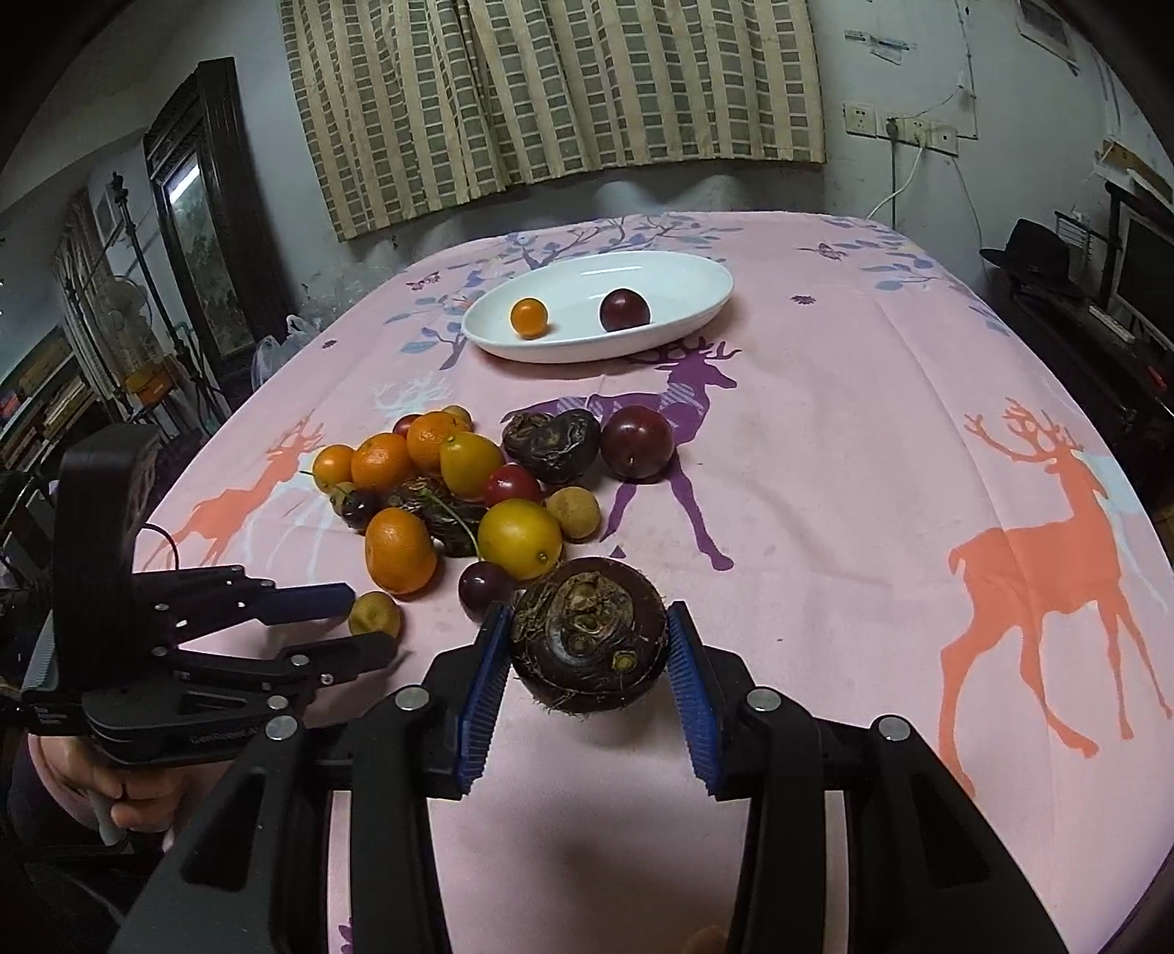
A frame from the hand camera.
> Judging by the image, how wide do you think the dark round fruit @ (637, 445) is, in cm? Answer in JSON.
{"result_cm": 4}
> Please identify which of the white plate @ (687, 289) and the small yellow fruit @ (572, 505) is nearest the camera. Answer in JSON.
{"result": "small yellow fruit"}
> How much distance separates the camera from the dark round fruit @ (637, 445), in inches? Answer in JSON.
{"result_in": 9}
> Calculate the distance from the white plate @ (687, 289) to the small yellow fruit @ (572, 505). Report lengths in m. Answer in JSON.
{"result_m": 0.31}
